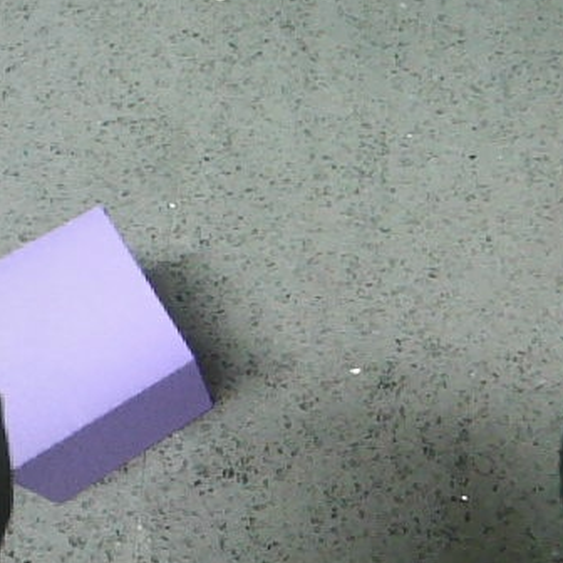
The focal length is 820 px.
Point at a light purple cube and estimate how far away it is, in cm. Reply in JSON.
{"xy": [62, 325], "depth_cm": 24.3}
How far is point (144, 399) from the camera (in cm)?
24.3
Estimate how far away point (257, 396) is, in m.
0.294
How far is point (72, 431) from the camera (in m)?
0.231
